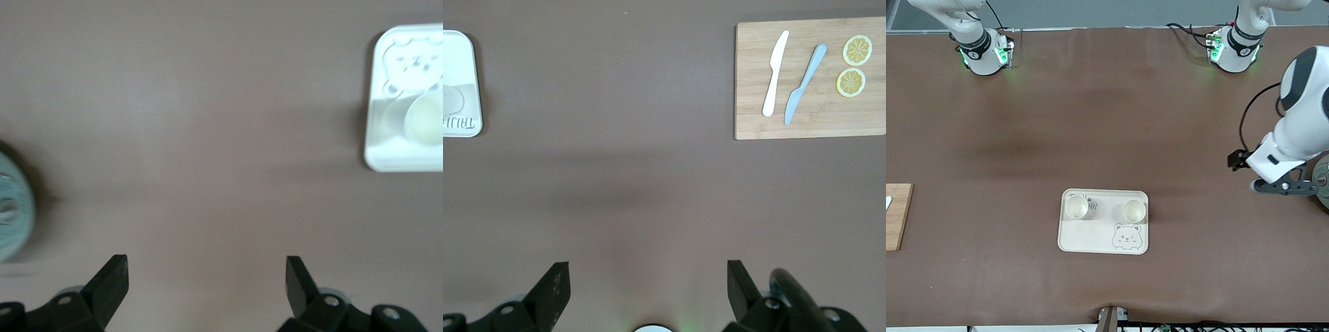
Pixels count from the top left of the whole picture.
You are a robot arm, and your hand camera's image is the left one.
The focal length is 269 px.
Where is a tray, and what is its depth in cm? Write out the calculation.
Pixel: (388, 148)
Opposite edges: (404, 25), (404, 171)
Span in the image = 171 - 25 = 146 px
Physical span ~ 22.4 cm
Distance from the camera = focal length * physical span / span in the image = 269 * 22.4 / 146 = 41.3 cm
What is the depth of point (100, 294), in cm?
12.0
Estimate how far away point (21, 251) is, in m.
0.533
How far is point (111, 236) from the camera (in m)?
0.513
